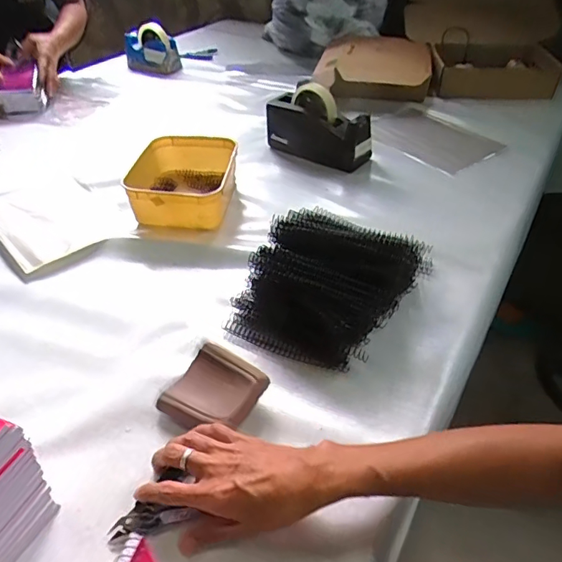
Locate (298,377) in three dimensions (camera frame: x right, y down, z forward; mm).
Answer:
(19, 105, 507)

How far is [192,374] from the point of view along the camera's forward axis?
0.488 metres

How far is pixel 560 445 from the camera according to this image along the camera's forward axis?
36.4cm

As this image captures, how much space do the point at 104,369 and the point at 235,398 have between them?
0.171 metres

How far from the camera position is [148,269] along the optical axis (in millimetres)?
673

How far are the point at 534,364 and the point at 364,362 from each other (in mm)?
1193

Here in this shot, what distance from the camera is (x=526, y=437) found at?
0.378 meters

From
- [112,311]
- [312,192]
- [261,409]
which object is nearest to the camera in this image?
[261,409]

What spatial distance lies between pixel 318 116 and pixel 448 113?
0.371 meters

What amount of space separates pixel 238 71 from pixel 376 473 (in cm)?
118.0

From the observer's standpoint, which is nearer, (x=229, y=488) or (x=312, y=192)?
(x=229, y=488)

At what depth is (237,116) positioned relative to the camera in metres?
1.178

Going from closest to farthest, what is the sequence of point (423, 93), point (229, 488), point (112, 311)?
point (229, 488) → point (112, 311) → point (423, 93)

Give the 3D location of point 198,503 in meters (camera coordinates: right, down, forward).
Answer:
(-0.064, 0.174, 0.365)

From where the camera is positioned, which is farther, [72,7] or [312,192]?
[72,7]

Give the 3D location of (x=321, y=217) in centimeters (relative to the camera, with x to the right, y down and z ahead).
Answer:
(5.4, -8.6, 62.8)

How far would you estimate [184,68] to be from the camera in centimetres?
139.6

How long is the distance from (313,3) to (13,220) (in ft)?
3.393

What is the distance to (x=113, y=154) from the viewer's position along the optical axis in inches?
40.42

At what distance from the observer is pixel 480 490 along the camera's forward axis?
36.2 cm

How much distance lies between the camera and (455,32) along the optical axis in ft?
3.743

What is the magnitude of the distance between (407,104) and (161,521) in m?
1.057
